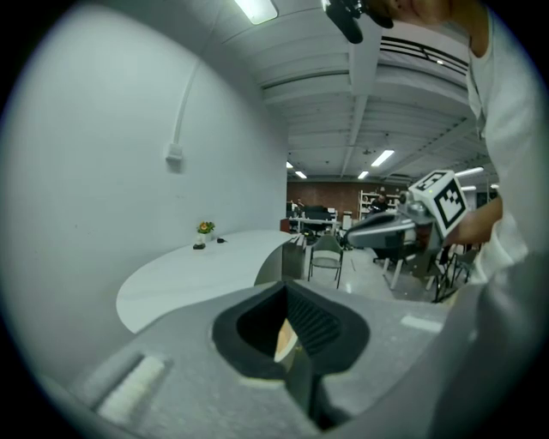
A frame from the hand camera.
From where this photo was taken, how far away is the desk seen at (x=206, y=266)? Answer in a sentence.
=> The desk seen at (x=206, y=266) is at a depth of 0.532 m.
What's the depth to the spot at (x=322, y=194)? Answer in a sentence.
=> As far as I can tell, the spot at (x=322, y=194) is 5.085 m from the camera.
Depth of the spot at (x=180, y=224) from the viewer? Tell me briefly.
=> The spot at (x=180, y=224) is at a depth of 0.697 m.
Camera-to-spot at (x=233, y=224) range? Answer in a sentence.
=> From the lens, the spot at (x=233, y=224) is about 1.157 m away.
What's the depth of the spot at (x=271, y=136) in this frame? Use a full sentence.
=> The distance between the camera and the spot at (x=271, y=136) comes out to 1.648 m.
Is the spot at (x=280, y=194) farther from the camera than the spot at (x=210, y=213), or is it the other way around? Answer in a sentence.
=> Out of the spot at (x=280, y=194) and the spot at (x=210, y=213), the one further from the camera is the spot at (x=280, y=194).
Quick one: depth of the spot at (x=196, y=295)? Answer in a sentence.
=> As far as I can tell, the spot at (x=196, y=295) is 0.341 m from the camera.
